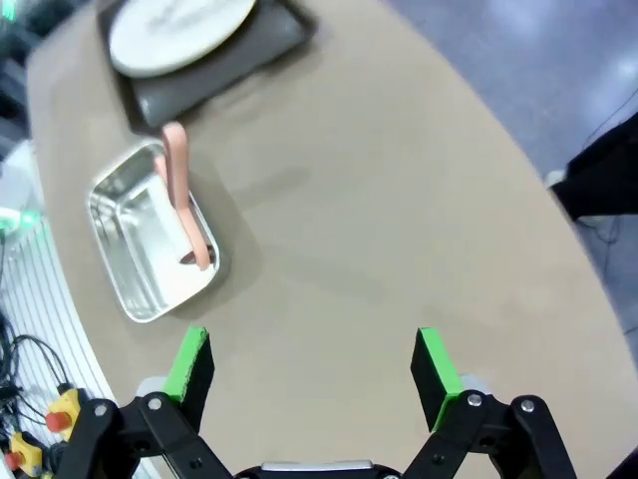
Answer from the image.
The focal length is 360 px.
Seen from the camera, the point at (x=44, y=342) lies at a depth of 559 mm.
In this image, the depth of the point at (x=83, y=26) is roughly 529 mm.
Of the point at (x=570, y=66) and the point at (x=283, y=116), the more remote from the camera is the point at (x=570, y=66).
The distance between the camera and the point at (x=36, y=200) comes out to 611 mm.
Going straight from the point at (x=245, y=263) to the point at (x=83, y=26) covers 639 mm.
